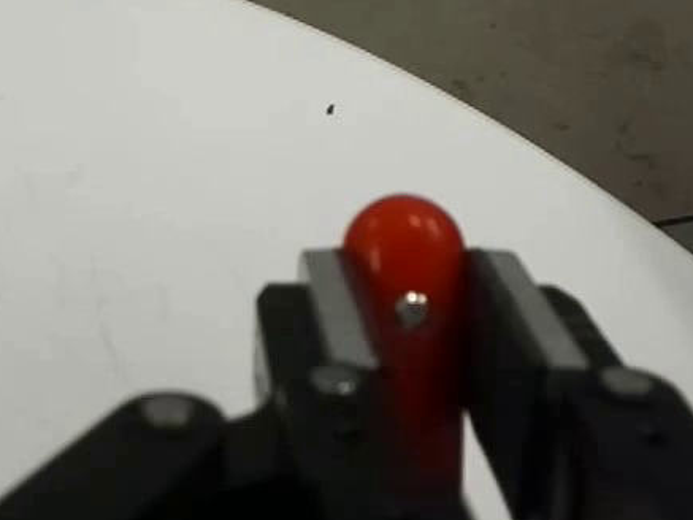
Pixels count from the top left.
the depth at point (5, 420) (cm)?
Around 32 cm
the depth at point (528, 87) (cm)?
Around 136 cm
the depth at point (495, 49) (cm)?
Around 138 cm
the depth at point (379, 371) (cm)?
Around 14 cm
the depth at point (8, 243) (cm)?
Around 34 cm
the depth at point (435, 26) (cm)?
Around 139 cm
